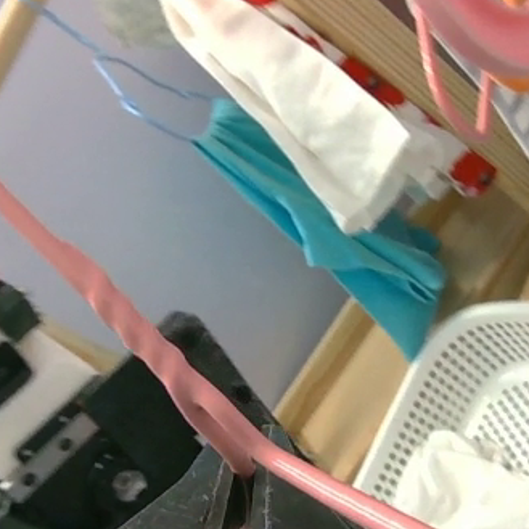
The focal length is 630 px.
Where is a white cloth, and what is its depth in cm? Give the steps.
Position in the image: (346, 143)
Endpoints: (247, 110), (316, 50)
Span in pixels = sqrt((316 - 247)**2 + (110 - 50)**2) = 91 px
Real span ~ 6.8 cm
Depth = focal length * real span / span in pixels = 630 * 6.8 / 91 = 47.1 cm
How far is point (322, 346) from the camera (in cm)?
90.1
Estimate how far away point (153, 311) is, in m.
0.843
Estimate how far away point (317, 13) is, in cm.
45.9
